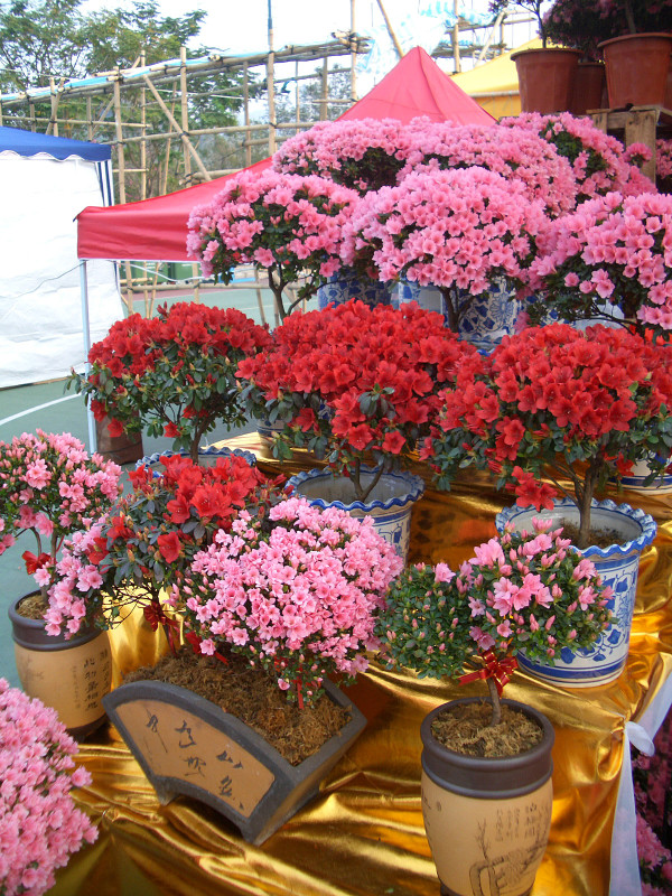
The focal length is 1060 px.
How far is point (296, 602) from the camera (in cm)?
143.3
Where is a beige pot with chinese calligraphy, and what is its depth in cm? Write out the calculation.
Location: (220, 754)
Edges: (110, 718), (318, 787)
Size in pixels = √((318 − 110)² + (787 − 718)²) = 219 px
Real size ≈ 32.0 cm
Depth = focal length × real size / size in pixels = 1060 × 32.0 / 219 = 154.9 cm
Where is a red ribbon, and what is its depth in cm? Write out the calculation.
Location: (493, 671)
Edges: (459, 679), (516, 664)
Size in pixels = √((516 − 459)² + (679 − 664)²) = 59 px
Real size ≈ 7.9 cm
Depth = focal length × real size / size in pixels = 1060 × 7.9 / 59 = 141.9 cm
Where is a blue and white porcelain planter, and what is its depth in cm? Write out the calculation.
Location: (612, 574)
Edges: (591, 686), (600, 502)
Size in pixels = √((600 − 591)² + (686 − 502)²) = 184 px
Real size ≈ 28.4 cm
Depth = focal length × real size / size in pixels = 1060 × 28.4 / 184 = 163.6 cm
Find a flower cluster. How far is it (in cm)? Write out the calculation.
Location: (355, 381)
Edges: (248, 401), (478, 356)
Size in pixels = √((478 − 248)² + (401 − 356)²) = 234 px
Real size ≈ 39.9 cm
Depth = focal length × real size / size in pixels = 1060 × 39.9 / 234 = 180.7 cm
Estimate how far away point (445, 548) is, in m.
2.054
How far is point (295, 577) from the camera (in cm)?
146.5
